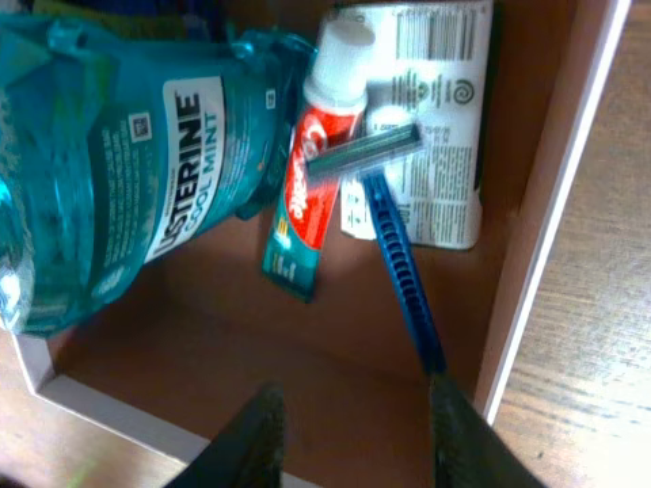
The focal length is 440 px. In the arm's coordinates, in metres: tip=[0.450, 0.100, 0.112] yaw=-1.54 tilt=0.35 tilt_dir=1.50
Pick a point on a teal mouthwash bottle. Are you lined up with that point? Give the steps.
Teal mouthwash bottle: at (102, 140)
Going straight down, the gripper lands at: (423, 250)
Error right in the picture ≈ -0.052 m
Error up in the picture ≈ 0.054 m
Picture right, in the arm's axes = (cos(yaw), sin(yaw)) = (cos(-1.54), sin(-1.54)) = (0.031, -1.000)
Picture up, in the arm's axes = (-sin(yaw), cos(yaw)) = (1.000, 0.031)
Move = error right · picture right + error up · picture up = -0.052 · (0.031, -1.000) + 0.054 · (1.000, 0.031) = (0.052, 0.054) m
Goal = tip + move = (0.450, 0.100) + (0.052, 0.054) = (0.502, 0.154) m
Length of the move = √(0.052² + 0.054²) = 0.075 m
Lined up (within 0.02 m)? 0.075 ≥ 0.02, so no
